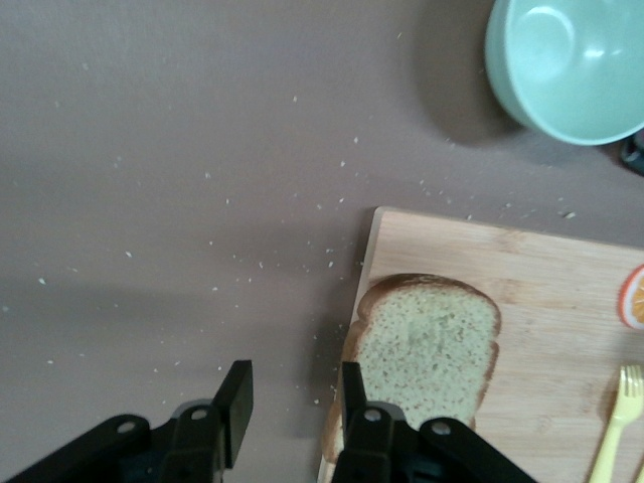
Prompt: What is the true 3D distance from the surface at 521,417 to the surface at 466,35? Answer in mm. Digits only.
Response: 292

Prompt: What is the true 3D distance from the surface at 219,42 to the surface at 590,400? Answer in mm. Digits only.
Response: 388

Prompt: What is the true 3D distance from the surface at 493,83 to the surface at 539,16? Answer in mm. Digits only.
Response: 60

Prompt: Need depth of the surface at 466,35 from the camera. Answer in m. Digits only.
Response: 0.245

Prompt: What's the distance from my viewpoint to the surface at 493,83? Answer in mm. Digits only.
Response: 223

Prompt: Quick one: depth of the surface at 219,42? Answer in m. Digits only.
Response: 0.224

